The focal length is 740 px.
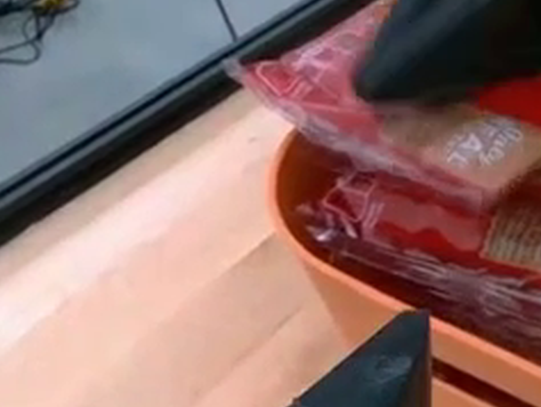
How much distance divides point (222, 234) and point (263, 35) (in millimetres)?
171

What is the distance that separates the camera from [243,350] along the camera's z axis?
33.8 centimetres

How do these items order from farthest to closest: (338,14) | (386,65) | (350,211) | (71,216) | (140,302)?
(338,14) > (71,216) > (140,302) > (350,211) > (386,65)

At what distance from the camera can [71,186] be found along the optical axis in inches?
17.42

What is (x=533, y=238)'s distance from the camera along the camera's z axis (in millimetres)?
196

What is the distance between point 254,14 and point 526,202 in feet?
7.104

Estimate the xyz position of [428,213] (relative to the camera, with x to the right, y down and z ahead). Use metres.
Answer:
(0.046, 0.003, 0.215)

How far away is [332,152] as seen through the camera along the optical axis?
0.775 ft

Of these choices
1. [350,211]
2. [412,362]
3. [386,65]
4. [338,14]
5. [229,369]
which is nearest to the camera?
[412,362]

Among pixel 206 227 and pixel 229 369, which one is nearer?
pixel 229 369

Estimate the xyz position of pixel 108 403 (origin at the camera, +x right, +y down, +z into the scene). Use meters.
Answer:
(-0.066, 0.085, 0.337)

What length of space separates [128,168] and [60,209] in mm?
43

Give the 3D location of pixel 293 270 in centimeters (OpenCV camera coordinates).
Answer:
(1.2, 3.3, 36.6)

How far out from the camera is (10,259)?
1.374ft

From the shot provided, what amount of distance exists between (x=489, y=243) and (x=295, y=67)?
3.47 inches

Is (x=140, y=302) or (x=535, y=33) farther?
(x=140, y=302)

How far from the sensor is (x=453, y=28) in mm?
191

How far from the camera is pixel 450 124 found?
0.665ft

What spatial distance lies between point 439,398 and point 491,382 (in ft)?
0.140

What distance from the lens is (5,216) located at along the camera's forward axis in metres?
0.426

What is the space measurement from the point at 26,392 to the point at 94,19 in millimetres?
2242

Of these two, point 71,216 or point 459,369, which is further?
point 71,216

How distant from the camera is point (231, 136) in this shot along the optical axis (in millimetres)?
458
